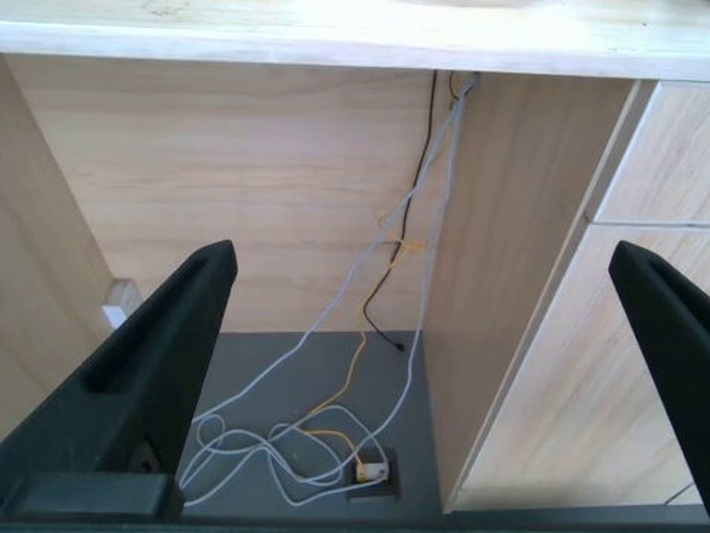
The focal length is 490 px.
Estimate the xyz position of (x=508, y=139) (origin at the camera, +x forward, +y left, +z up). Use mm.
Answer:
(612, -192, 157)

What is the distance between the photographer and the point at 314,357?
1245 mm

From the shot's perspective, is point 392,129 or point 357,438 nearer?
point 392,129

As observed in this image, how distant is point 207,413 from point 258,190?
0.536 metres

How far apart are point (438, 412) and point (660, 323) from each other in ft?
3.318

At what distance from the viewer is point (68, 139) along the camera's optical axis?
92.8 cm

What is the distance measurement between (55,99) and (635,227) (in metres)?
0.902

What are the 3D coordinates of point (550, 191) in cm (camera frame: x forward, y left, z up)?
(48.1, -19.5, 7.3)

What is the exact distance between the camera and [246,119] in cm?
89.3

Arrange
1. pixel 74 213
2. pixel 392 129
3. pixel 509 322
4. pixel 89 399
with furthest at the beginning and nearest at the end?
pixel 74 213 > pixel 392 129 > pixel 509 322 > pixel 89 399

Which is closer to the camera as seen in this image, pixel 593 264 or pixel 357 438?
pixel 593 264

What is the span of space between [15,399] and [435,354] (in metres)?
0.763

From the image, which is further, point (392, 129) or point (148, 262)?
point (148, 262)

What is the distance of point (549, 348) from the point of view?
54.5cm

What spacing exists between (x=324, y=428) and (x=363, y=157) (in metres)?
0.607

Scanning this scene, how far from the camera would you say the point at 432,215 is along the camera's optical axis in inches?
40.29

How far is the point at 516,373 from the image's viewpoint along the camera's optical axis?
0.586 m

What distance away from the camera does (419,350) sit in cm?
124.8

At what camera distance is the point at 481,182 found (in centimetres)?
72.7

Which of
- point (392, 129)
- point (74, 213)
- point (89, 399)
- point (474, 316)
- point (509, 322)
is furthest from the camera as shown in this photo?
point (74, 213)

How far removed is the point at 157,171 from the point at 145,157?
0.031 m

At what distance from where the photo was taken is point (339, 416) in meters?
1.147

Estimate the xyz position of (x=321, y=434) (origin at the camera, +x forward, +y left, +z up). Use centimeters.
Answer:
(112.2, 7.0, -37.8)
